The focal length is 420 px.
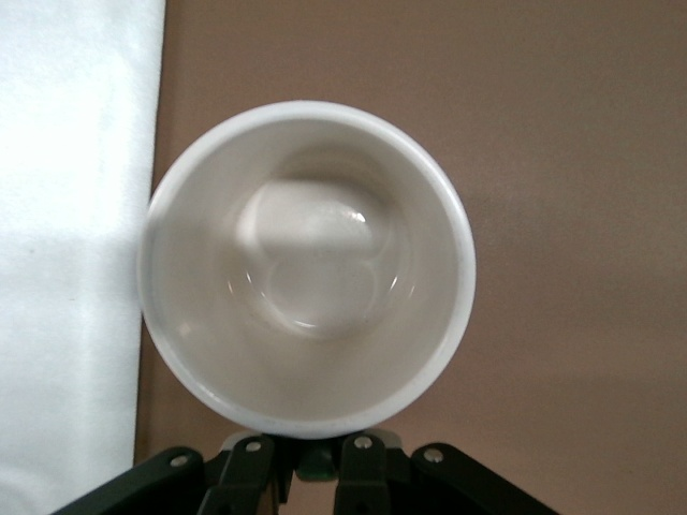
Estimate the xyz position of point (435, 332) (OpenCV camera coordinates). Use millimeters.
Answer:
(29, 24, 136)

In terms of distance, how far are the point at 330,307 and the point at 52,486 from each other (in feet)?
0.62

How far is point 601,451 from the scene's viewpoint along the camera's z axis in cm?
23.3

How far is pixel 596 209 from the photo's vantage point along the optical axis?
0.23 m

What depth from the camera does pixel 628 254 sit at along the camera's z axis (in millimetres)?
226

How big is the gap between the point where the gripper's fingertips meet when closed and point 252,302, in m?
0.06

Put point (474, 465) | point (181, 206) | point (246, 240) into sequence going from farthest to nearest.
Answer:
point (246, 240)
point (181, 206)
point (474, 465)

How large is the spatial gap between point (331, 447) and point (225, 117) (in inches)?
6.83

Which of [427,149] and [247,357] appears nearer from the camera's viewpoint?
[247,357]

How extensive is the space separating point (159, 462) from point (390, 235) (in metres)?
0.13

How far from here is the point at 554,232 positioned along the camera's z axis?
22.5cm

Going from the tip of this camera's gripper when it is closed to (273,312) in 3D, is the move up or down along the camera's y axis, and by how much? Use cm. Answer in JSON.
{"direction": "up", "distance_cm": 3.5}

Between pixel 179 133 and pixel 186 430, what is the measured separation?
16.4cm

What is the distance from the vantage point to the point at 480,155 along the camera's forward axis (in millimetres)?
223

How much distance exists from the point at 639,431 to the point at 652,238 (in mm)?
109

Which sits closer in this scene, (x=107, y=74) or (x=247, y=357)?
(x=247, y=357)

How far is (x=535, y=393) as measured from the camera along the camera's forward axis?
0.756 ft

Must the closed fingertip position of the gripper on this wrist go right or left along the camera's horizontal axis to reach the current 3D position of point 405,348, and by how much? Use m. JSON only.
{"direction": "right", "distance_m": 0.032}

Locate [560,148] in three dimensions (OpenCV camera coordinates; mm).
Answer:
(116, -60, 223)

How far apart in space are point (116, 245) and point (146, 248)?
4.84 inches

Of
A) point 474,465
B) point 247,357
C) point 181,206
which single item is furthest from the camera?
point 247,357

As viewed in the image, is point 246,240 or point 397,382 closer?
point 397,382

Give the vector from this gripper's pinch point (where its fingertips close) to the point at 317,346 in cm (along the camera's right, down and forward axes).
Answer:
(-0.2, -2.0, 2.7)

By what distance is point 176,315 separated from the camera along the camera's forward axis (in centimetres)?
12.9

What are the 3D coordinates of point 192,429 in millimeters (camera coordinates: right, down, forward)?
(-86, 95, 231)

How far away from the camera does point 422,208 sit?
0.496 ft

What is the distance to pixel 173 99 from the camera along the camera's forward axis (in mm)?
220
